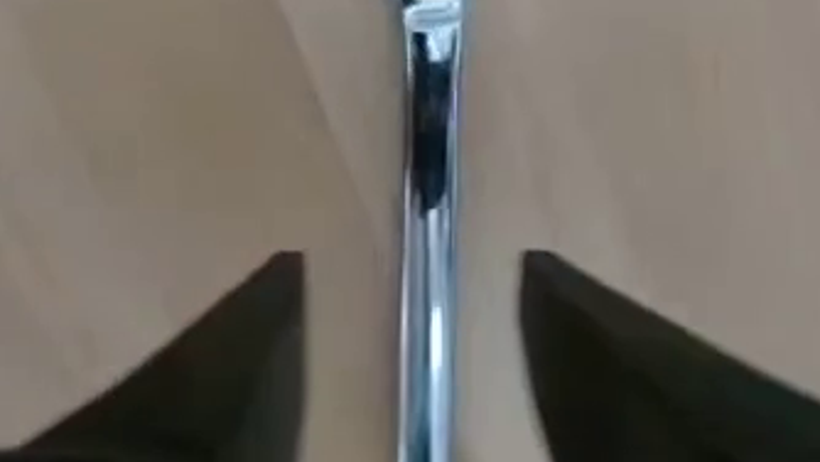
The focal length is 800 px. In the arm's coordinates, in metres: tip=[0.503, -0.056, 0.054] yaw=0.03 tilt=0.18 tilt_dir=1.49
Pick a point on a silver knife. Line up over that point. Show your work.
Silver knife: at (413, 67)
Spot straight below the gripper: (382, 190)
Gap right in the picture ≈ 0.006 m
Gap up in the picture ≈ 0.025 m
Picture right, in the arm's axes = (cos(yaw), sin(yaw)) = (cos(0.03), sin(0.03)) = (1.000, 0.030)
Picture up, in the arm's axes = (-sin(yaw), cos(yaw)) = (-0.030, 1.000)
Move = gap right × picture right + gap up × picture up = 0.006 × (1.000, 0.030) + 0.025 × (-0.030, 1.000) = (0.005, 0.025) m
New position = tip + move = (0.503, -0.056) + (0.005, 0.025) = (0.508, -0.031) m
Distance to move = √(0.005² + 0.025²) = 0.025 m
Already lined up (within 0.02 m)? 0.025 ≥ 0.02, so no
